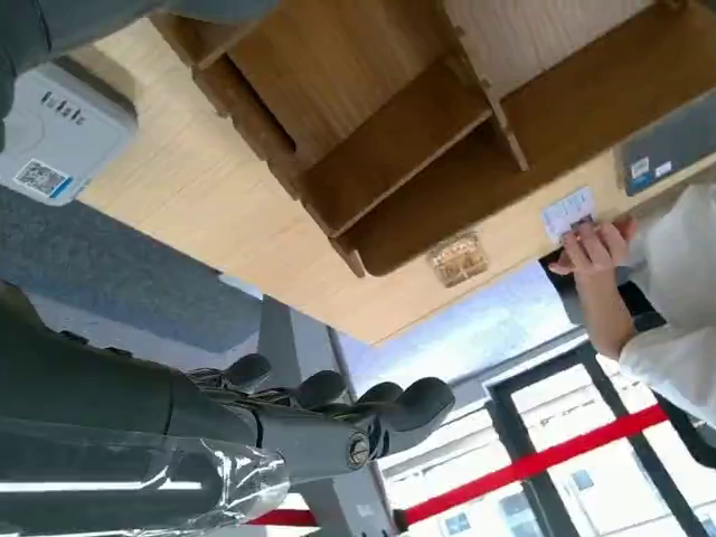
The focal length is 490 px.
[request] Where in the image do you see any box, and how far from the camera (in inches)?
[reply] (408, 134), 9.6 in
